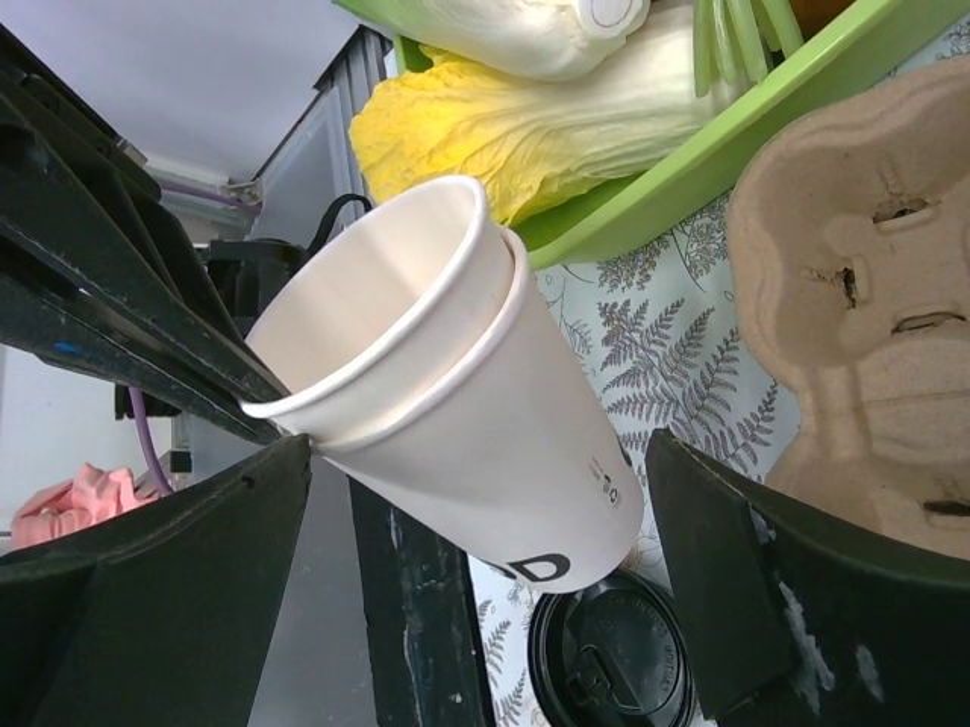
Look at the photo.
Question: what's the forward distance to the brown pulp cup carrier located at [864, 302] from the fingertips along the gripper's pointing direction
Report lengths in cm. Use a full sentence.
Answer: The approach depth from the fingertips to the brown pulp cup carrier located at [864, 302] is about 8.5 centimeters.

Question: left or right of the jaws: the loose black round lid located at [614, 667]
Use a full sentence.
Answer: To reach the loose black round lid located at [614, 667], the hand has to go right.

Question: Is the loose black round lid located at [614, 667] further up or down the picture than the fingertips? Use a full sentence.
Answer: In the picture, the loose black round lid located at [614, 667] appears further down.

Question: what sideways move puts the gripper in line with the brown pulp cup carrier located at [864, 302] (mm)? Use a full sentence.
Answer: Measured left/right from the fingertips, the brown pulp cup carrier located at [864, 302] sits 147 millimeters right.

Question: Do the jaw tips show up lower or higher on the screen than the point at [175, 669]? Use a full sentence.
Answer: In the picture, the jaw tips appear higher than the point at [175, 669].

